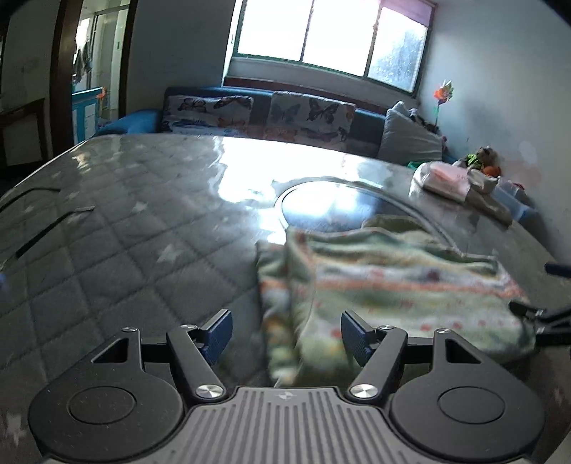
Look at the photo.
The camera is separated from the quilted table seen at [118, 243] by 22.0 cm.
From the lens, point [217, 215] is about 29.0 cm away.
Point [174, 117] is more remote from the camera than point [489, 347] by 134.0 cm.
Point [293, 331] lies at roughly 16.9 cm from the camera.
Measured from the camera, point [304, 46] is 209.5 cm away.
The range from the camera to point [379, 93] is 233.2 cm.
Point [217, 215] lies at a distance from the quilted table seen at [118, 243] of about 11.5 cm.
